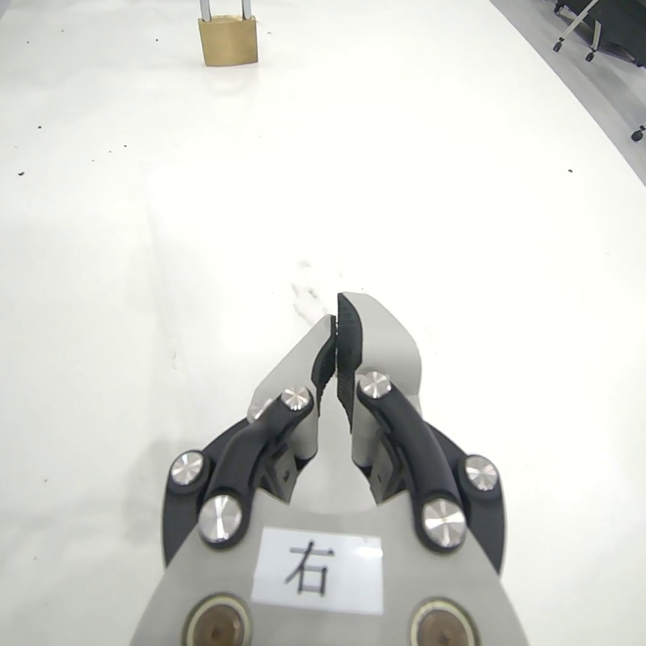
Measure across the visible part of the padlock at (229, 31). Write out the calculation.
Actual size ≈ 4.3 cm
Opposite edges: (199, 33), (256, 30)
Size in the image = sqrt((256 - 199)^2 + (33 - 30)^2) = 57 px
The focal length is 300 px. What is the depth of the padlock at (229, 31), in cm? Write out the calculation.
Distance from the camera = focal length * actual size / size in the image = 300 * 4.3 / 57 = 22.6 cm
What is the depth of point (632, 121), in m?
1.874
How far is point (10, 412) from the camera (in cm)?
12.3
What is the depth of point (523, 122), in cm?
26.0
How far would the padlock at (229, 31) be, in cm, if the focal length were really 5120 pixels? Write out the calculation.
Distance from the camera = focal length * actual size / size in the image = 5120 * 4.3 / 57 = 386.2 cm
